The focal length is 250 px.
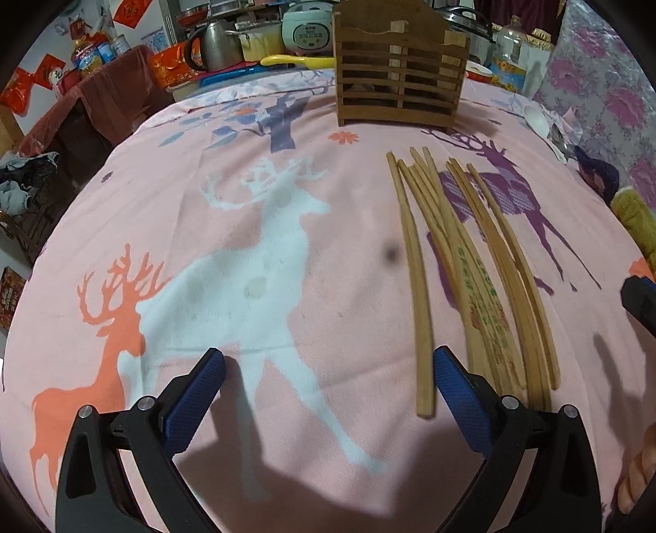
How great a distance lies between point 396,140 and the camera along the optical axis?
0.729ft

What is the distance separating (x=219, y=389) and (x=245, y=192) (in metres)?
0.139

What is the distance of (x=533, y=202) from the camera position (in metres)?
0.174

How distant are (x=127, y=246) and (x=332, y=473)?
0.206 metres

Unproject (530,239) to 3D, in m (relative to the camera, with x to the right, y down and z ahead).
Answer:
(0.159, -0.031, 0.151)

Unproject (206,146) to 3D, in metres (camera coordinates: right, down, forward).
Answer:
(-0.134, -0.145, 0.224)

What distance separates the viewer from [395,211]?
0.536ft

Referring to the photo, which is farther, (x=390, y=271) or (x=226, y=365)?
(x=390, y=271)

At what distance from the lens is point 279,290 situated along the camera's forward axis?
0.131 meters

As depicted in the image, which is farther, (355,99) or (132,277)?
(355,99)

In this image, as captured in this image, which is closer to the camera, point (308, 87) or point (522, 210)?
point (522, 210)

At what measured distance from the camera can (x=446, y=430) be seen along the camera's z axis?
91 millimetres

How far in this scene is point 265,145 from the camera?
0.702ft

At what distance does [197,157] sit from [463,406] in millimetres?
287

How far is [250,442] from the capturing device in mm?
90

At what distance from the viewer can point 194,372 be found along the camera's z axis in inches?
3.31

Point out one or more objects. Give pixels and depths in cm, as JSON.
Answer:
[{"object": "pink cloth", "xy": [336, 295], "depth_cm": 12.9}, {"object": "slatted wooden holder", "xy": [400, 70], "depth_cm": 18.8}]

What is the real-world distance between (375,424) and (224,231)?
143 millimetres
